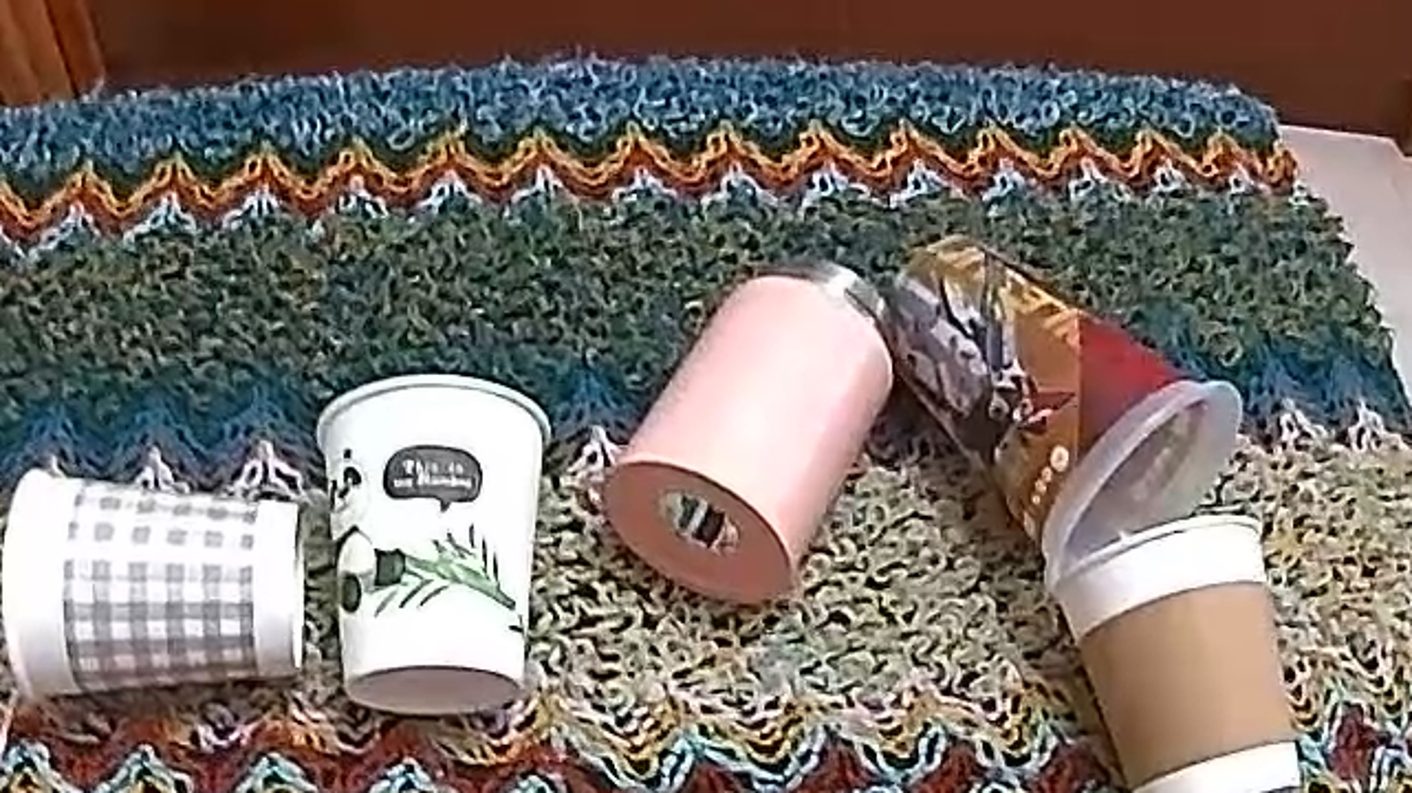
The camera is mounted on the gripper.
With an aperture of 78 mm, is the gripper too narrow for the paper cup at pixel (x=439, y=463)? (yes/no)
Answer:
no
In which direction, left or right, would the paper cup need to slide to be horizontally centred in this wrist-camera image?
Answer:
right
